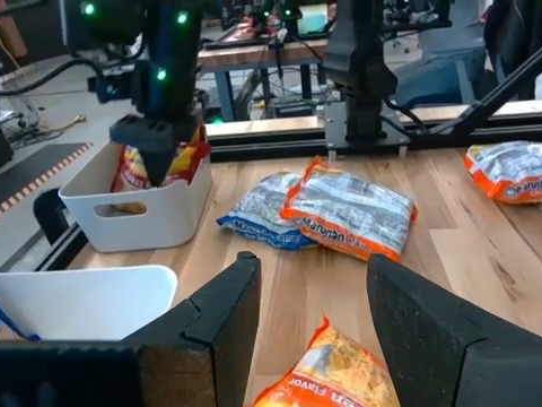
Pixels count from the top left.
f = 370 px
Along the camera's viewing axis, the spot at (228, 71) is 161.1 cm out.
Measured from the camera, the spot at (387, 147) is 55.1 cm away.
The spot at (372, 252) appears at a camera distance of 34.9 cm.
